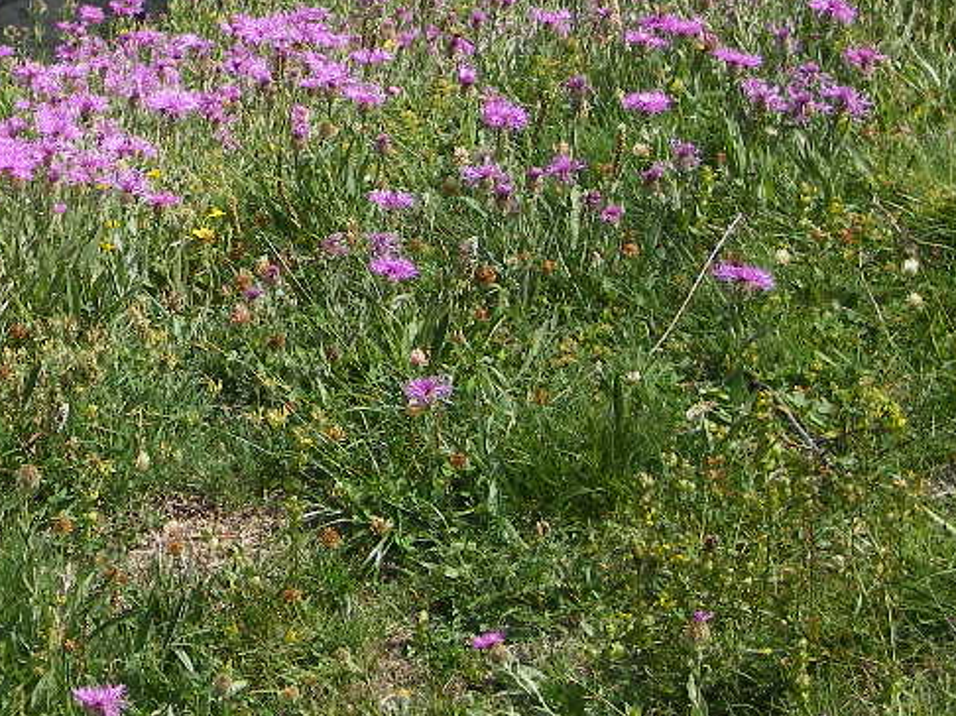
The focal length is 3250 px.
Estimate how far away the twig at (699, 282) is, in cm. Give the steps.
Edge pixels: (743, 214), (648, 356)
True span ≈ 17.7 cm
Span in the image = √((743 − 648)² + (356 − 214)²) = 171 px
Depth = focal length × true span ÷ span in the image = 3250 × 17.7 ÷ 171 = 336.4 cm
